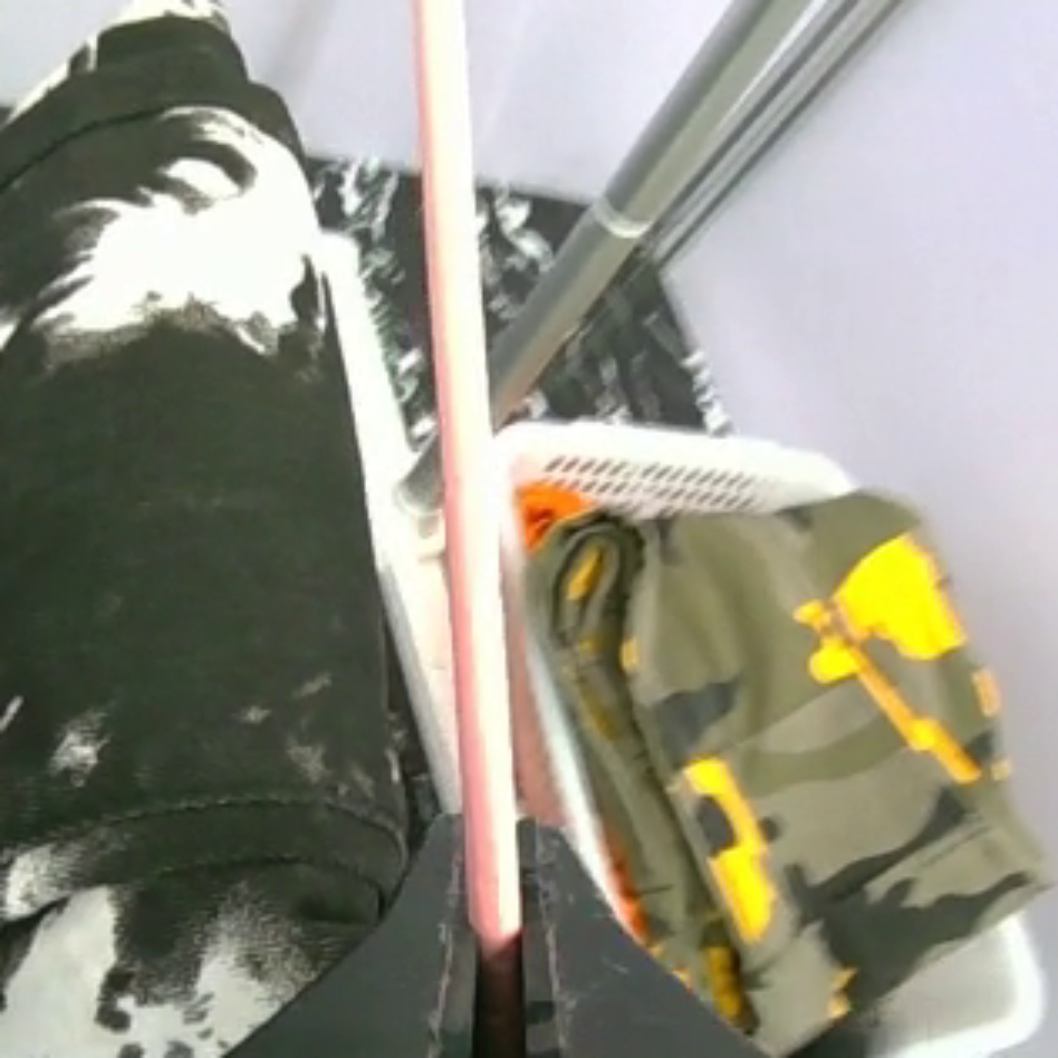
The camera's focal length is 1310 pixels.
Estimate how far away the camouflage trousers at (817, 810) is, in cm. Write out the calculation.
Real span ≈ 26.7 cm
Opposite edges: (719, 515), (880, 998)
Apparent span = √((880 − 719)² + (998 − 515)²) = 509 px
Depth = focal length × real span ÷ apparent span = 1310 × 26.7 ÷ 509 = 68.7 cm
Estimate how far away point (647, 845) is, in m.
0.578
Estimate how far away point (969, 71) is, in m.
0.775
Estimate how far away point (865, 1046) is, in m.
0.636
